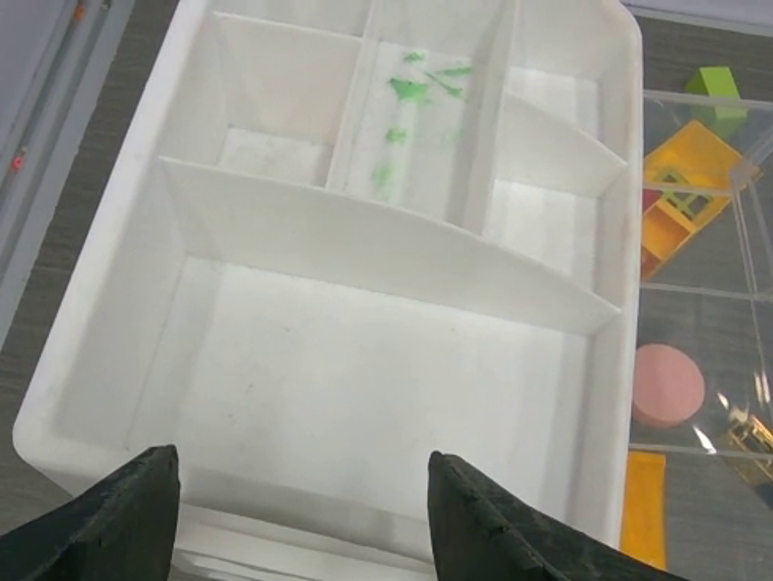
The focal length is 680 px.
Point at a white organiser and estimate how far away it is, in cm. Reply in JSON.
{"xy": [352, 300], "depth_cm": 24.8}
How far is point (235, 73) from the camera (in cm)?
24.7
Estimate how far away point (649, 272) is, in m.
0.466
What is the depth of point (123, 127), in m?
0.529
